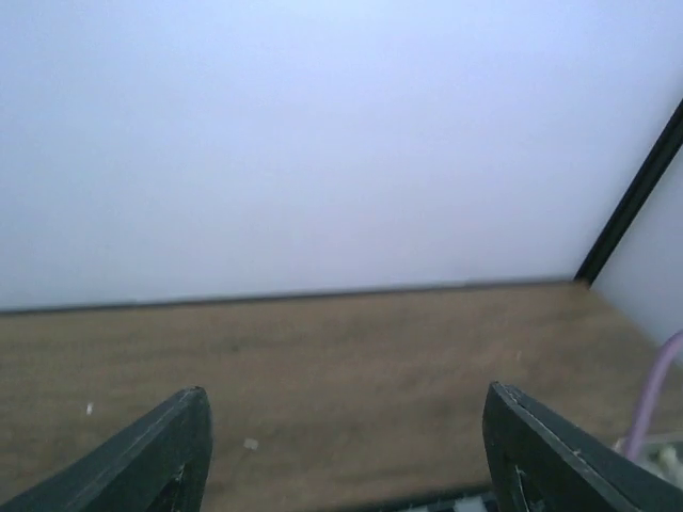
- Measure how much further back point (530, 344) is relative to point (187, 179).
- ~5.6 in
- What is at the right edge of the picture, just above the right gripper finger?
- It is a thin, curved purple object, partly cut off by the edge of the picture.
- Give me the difference in range between point (649, 30) and point (340, 70), the first being farther.
- ~4.0 in
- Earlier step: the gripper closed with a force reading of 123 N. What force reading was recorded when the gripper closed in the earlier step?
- The force reading was 123 N.
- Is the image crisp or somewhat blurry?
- Somewhat blurry
- Guess how far the wooden table seen at (352, 353) is from the lens.
- ~23.5 in
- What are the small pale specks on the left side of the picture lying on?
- The brown wood-like surface
